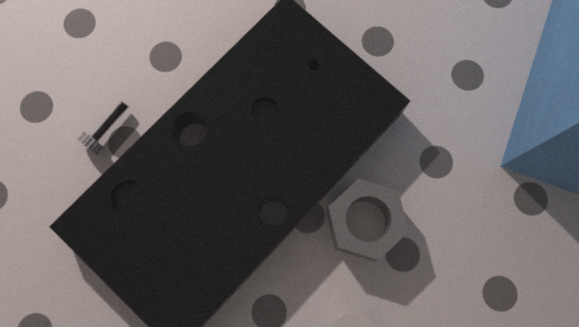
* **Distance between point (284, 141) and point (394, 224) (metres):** 0.073
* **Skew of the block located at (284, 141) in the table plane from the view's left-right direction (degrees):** 47
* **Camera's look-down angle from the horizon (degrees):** 78
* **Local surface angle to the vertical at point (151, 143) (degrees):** 90
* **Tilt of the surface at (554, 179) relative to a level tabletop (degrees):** 90
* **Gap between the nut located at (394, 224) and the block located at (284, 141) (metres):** 0.006
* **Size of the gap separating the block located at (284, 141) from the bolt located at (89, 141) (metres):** 0.016
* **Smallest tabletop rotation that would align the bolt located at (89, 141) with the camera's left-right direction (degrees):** 52
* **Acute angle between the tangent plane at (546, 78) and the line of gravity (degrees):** 0
